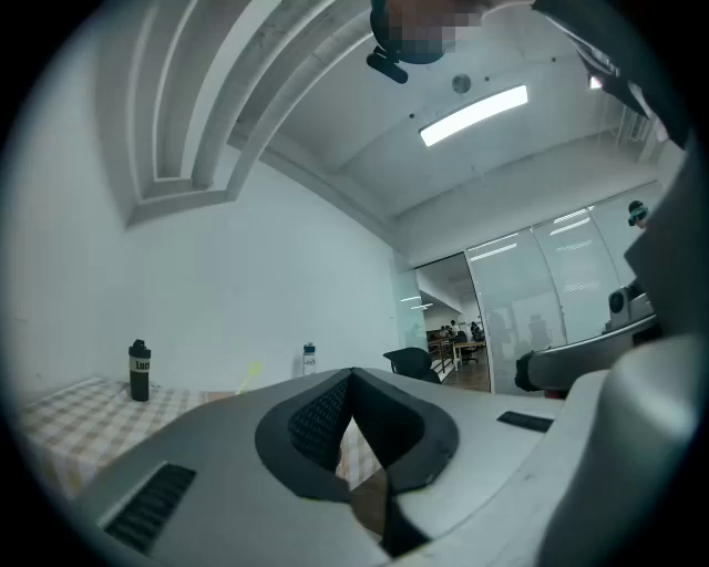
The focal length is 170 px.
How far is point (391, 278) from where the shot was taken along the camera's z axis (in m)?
2.298

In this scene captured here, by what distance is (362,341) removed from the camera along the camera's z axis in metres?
1.499

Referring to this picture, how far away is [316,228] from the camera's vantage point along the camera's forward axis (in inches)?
56.66

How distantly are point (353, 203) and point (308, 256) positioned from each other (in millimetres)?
1516

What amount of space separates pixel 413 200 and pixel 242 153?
116.83 inches

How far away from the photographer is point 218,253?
2.577 ft

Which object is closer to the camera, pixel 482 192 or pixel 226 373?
pixel 226 373

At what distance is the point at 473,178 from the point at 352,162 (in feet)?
7.056

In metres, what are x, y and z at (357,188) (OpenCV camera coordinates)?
(0.024, -1.530, 2.502)

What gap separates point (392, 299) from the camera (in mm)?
2148

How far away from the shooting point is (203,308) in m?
0.664

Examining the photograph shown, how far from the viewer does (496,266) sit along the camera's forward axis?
2102 millimetres

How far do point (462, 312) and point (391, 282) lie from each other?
3599 millimetres

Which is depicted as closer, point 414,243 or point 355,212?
point 355,212

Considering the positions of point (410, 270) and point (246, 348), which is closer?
point (246, 348)

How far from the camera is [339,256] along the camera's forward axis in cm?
157.4

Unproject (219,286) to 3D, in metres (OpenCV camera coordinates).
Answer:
(-0.731, 0.018, 0.757)
